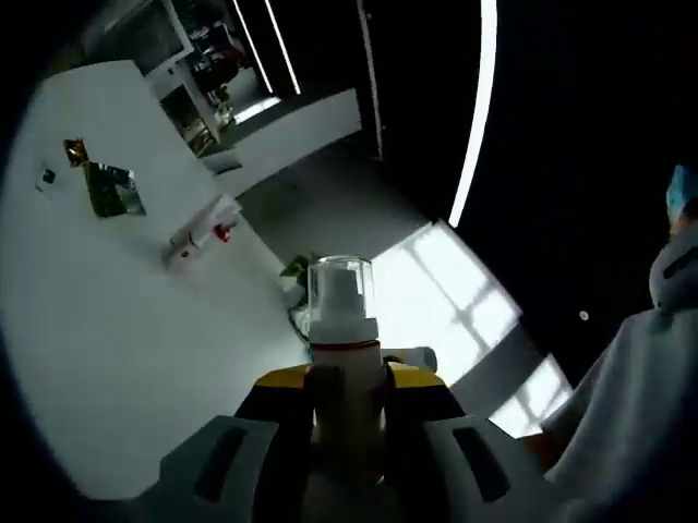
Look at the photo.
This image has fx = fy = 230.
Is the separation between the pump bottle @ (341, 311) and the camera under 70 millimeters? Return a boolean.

false

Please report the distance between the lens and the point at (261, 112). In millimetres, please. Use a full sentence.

The picture puts the point at (261, 112) at a depth of 2462 millimeters.

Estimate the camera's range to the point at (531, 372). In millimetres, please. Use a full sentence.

The point at (531, 372) lies at roughly 1935 millimeters from the camera.

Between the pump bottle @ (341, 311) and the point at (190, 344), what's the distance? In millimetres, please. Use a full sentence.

The direct distance between the pump bottle @ (341, 311) and the point at (190, 344) works out to 348 millimeters.

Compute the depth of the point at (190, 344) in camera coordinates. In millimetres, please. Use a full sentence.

In camera coordinates, the point at (190, 344) has a depth of 295 millimeters.

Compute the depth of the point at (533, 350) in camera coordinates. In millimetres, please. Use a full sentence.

The point at (533, 350) is at a depth of 2049 millimeters.

